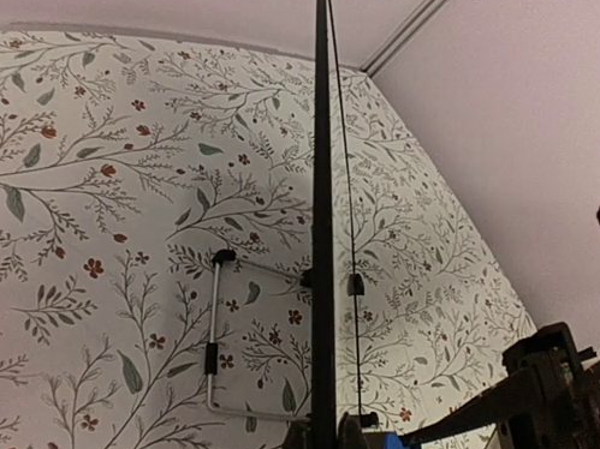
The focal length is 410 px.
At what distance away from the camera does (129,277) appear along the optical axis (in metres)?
0.32

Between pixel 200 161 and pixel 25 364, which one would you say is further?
pixel 200 161

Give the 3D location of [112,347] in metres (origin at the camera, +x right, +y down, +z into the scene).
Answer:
(-0.144, 0.093, 0.281)

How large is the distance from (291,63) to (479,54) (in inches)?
16.01

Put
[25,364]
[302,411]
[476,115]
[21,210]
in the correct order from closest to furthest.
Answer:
[25,364] → [21,210] → [302,411] → [476,115]

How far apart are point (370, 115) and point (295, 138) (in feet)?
0.87

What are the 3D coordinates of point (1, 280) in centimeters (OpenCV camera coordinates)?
(-22.6, 4.1, 25.2)

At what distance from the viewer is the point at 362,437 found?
0.08m

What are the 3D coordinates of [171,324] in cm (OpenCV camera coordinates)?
(-10.7, 8.2, 32.1)

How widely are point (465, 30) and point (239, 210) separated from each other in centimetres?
67.9

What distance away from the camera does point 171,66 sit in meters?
0.50

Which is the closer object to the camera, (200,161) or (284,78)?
(200,161)

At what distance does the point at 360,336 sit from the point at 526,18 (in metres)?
0.72

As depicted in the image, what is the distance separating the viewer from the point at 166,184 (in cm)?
39.9

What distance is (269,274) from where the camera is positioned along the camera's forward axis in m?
0.41

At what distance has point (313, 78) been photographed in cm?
72.0

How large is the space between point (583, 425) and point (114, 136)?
0.45 meters

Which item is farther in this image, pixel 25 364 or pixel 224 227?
pixel 224 227

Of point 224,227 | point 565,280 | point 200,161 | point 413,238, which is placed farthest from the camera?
point 565,280

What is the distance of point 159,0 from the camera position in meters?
0.50

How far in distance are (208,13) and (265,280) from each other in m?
0.43

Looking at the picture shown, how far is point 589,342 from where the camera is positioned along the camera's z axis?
68.4 cm

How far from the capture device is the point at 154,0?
49.5 centimetres
